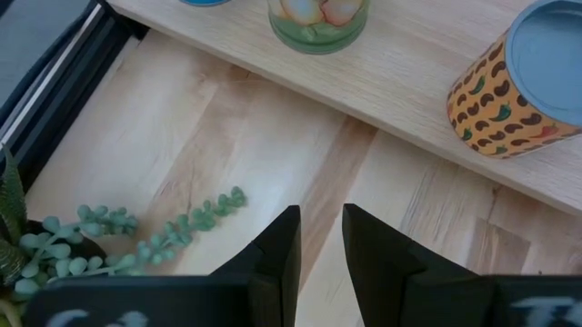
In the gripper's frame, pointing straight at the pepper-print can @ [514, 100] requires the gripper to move up.
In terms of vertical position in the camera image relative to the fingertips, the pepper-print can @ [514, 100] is further up.
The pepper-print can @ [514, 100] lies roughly 0.102 m from the fingertips.
